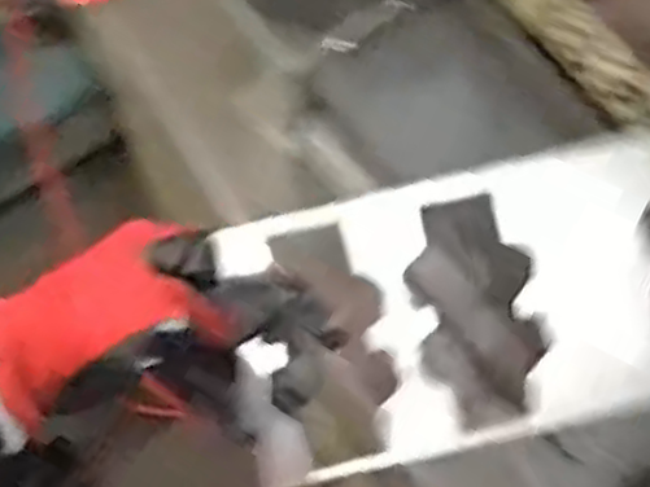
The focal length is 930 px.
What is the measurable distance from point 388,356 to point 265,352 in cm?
5.5

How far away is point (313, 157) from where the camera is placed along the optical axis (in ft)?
2.049

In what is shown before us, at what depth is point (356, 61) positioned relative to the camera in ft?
1.804

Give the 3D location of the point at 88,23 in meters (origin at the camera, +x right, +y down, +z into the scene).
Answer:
(-0.184, -0.172, 0.700)

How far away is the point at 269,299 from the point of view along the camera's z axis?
1.313 ft

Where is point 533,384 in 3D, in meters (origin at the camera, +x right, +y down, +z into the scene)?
(0.093, 0.061, 0.434)

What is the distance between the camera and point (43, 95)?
4.719 ft

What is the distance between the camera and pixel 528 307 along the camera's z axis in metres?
0.424

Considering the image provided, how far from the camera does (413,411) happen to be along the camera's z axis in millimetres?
435

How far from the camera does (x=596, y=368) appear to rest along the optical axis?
43.9cm

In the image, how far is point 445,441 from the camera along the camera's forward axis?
0.442m

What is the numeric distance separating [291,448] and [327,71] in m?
0.230

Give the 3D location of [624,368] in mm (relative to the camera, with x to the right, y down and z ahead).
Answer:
(136, 55, 441)

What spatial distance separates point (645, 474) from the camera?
0.578m
